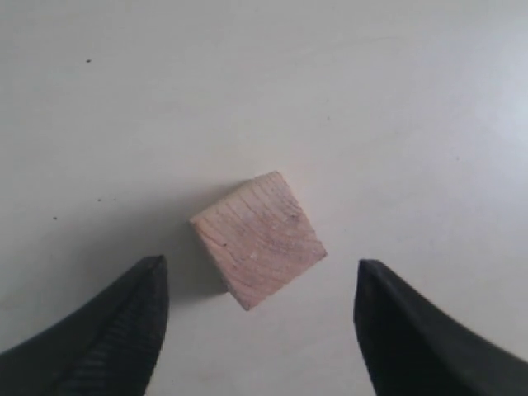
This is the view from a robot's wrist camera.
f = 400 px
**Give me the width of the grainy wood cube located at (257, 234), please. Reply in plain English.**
The span of the grainy wood cube located at (257, 234) from edge to edge is 39 mm.

